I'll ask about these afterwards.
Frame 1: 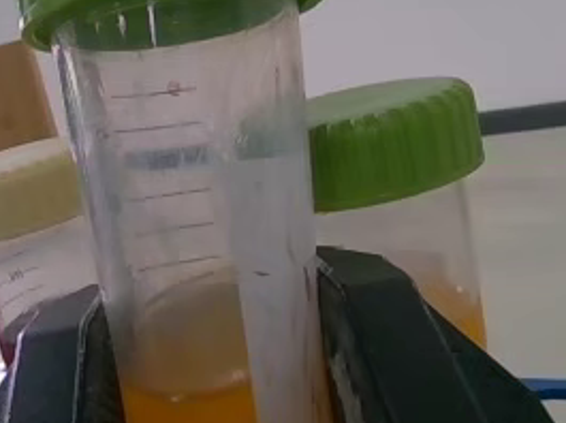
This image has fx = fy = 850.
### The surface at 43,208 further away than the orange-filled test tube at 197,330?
yes

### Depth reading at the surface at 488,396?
Its depth is about 7.2 cm.

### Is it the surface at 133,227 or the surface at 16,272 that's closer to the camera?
Pretty sure it's the surface at 133,227.

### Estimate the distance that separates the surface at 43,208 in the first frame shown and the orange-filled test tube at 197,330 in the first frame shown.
I'd say 7.7 cm.

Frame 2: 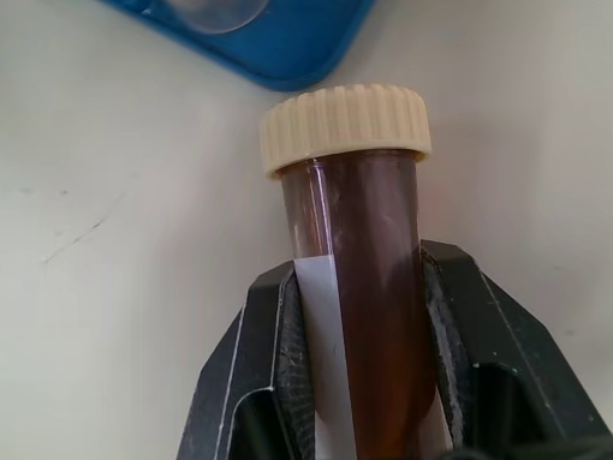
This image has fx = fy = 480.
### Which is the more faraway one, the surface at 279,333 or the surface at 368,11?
The surface at 368,11 is further.

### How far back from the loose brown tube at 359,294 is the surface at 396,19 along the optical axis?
Depth difference is 3.1 cm.

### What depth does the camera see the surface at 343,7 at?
Its depth is about 10.6 cm.

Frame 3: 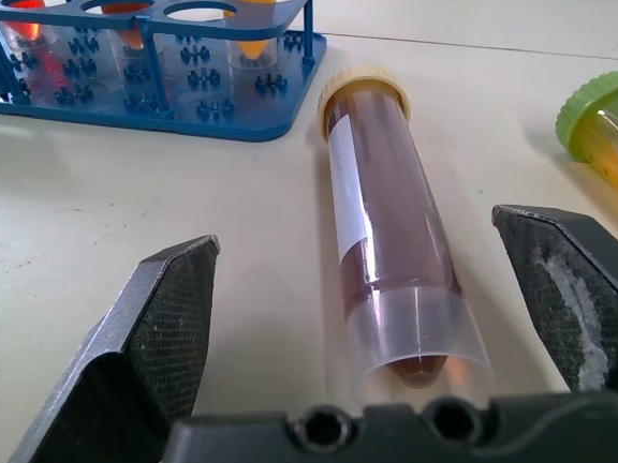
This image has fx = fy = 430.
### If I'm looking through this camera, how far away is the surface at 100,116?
Looks like 17.8 cm.

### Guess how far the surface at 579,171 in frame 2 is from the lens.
It's about 10.2 cm away.

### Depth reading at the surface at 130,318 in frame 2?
About 11.9 cm.

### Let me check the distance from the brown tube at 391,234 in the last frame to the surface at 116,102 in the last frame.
My estimate is 14.7 cm.

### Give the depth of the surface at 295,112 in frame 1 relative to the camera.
The depth is 8.9 cm.

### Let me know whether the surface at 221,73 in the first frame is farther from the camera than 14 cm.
no

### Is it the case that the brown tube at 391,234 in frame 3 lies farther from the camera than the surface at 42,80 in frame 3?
no

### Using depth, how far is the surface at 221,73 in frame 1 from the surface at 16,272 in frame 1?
Around 8.7 cm, point to point.

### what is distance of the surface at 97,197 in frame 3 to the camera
Roughly 14.4 cm.

